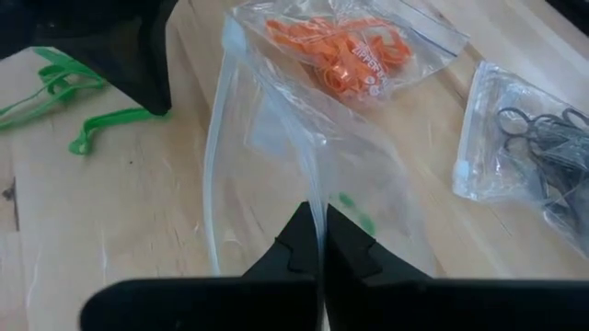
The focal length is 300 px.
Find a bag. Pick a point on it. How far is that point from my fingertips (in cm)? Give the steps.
Where the fingertips would meet: at (322, 215), depth ≈ 10.9 cm
Bag: at (277, 148), depth ≈ 20.7 cm
Forward = object depth - fingertip depth = 20.7 - 10.9 = 9.8 cm
Right of the fingertips ≈ -2.1 cm
Down from the fingertips ≈ -3.0 cm
Distance = sqrt(forward^2 + right^2 + down^2) = sqrt(9.8^2 + (-2.1)^2 + (-3.0)^2) = 10.5 cm
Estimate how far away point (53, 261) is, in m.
0.172
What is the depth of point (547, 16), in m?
0.331
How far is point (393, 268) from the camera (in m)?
0.062
